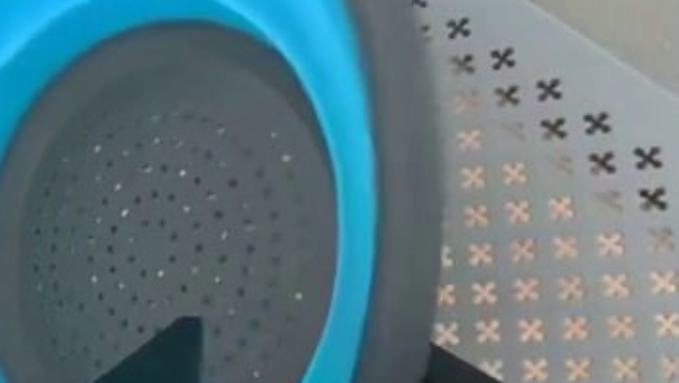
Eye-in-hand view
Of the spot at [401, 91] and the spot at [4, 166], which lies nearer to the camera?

The spot at [401, 91].

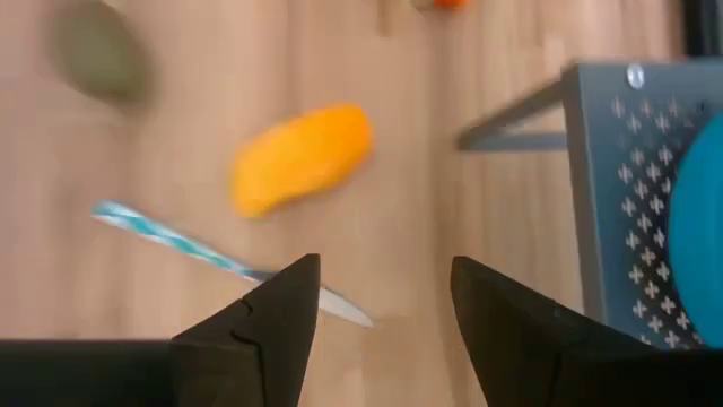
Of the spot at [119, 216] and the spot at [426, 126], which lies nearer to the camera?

The spot at [119, 216].

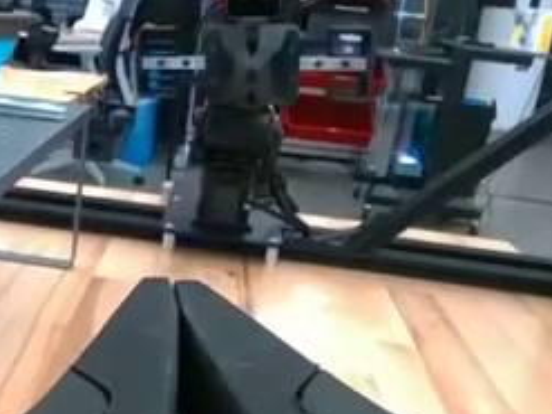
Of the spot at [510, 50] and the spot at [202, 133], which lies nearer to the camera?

The spot at [202, 133].

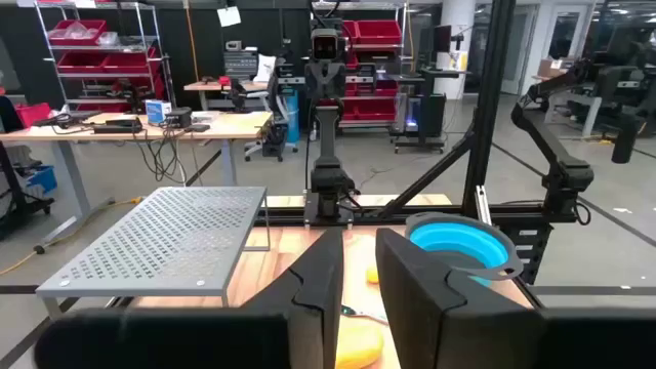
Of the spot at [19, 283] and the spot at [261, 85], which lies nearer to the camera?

The spot at [19, 283].

